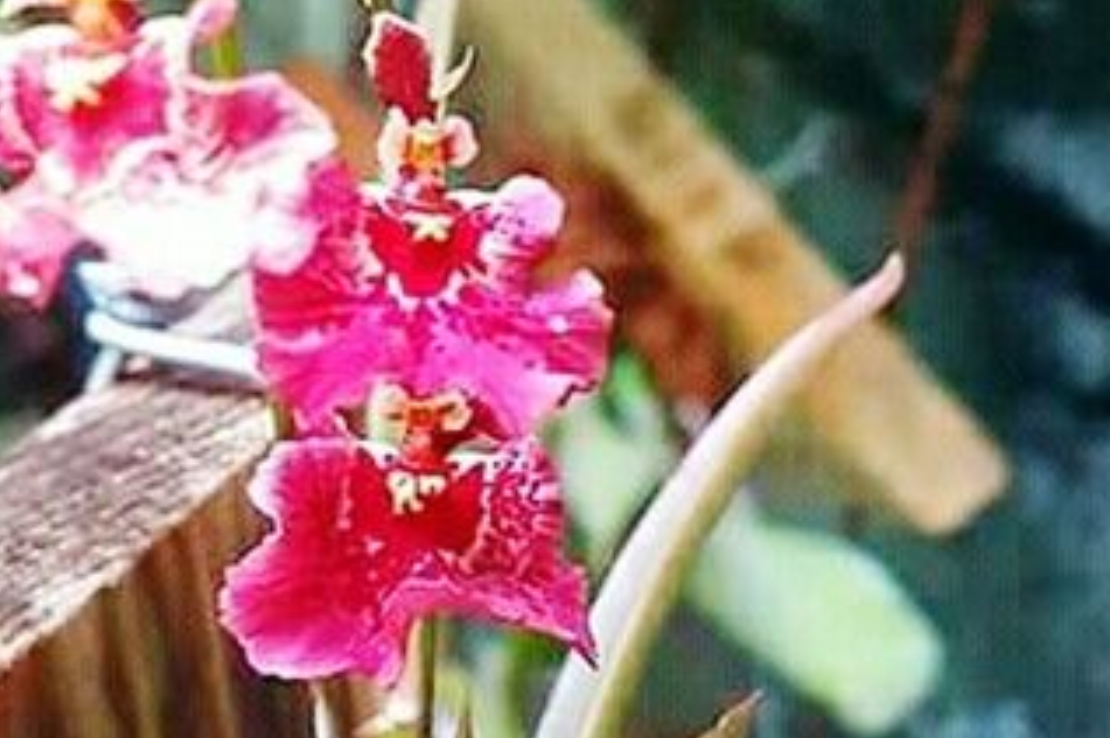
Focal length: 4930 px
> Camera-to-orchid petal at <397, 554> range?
approximately 308 mm
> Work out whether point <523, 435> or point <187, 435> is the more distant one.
point <187, 435>
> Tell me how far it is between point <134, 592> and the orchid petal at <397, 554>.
approximately 55 mm
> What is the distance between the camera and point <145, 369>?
approximately 392 mm
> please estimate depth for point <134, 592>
approximately 360 mm
